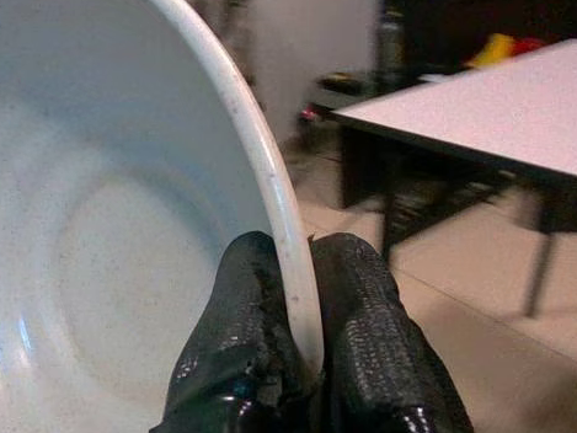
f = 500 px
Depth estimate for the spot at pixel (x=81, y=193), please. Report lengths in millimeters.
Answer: 134 mm
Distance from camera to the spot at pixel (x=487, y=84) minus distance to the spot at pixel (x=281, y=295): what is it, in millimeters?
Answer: 792 mm
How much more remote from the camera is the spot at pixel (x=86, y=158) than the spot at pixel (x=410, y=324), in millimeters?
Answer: 61 mm
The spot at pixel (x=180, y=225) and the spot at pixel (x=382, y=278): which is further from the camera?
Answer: The spot at pixel (x=180, y=225)
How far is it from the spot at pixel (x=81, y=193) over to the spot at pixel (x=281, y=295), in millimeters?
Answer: 88 mm
